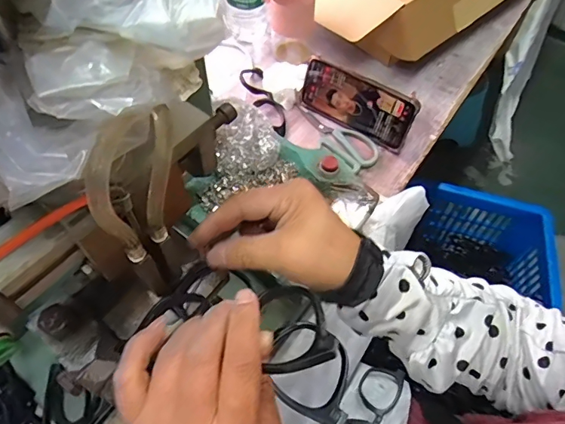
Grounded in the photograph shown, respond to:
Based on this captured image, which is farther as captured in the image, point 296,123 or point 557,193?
point 557,193

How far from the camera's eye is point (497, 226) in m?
1.022

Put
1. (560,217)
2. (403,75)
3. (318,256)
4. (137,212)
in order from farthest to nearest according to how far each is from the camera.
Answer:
(560,217) > (403,75) > (318,256) > (137,212)

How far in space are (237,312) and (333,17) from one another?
54.2cm

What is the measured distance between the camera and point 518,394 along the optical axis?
0.346 m

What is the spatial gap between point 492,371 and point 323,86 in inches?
16.55

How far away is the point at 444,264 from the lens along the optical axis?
1.021 m

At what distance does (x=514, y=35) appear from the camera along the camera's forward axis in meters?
0.838

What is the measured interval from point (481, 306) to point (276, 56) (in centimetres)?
52.2

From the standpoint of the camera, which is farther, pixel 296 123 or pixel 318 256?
pixel 296 123

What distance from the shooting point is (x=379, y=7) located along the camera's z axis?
0.629m

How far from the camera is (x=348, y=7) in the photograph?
638 millimetres

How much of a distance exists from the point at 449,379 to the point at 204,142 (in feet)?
0.827

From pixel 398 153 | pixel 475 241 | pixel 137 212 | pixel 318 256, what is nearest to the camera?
pixel 137 212

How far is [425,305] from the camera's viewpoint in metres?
0.297

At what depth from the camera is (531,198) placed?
1527 mm

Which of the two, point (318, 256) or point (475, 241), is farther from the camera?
point (475, 241)

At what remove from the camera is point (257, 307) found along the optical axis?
24.8 cm

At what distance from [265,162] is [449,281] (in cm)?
25.2

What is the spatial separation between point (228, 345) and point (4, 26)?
0.167m

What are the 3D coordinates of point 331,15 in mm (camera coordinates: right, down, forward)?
(73, -294, 648)

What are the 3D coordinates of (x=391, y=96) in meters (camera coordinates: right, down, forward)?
(0.142, -0.152, 0.573)

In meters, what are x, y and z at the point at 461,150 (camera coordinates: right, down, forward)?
(0.641, -0.221, 1.576)
